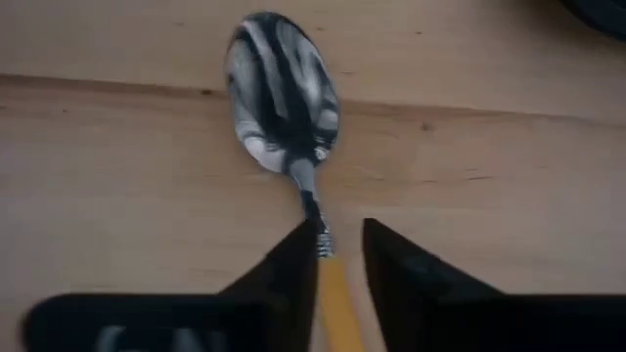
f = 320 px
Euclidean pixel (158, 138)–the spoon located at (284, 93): 6.1cm
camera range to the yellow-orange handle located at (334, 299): 16.6cm
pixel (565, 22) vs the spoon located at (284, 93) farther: pixel (565, 22)
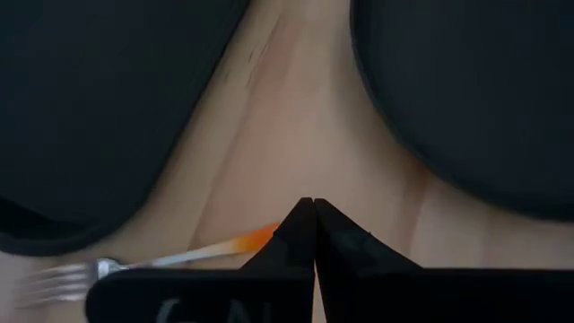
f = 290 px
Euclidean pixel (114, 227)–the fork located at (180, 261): 4.9cm
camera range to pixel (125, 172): 20.0cm
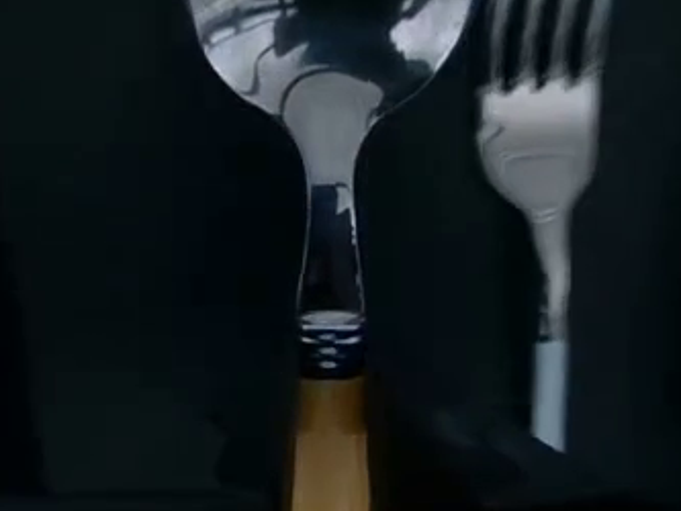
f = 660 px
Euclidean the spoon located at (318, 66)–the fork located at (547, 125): 4.6cm
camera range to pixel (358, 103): 10.3cm
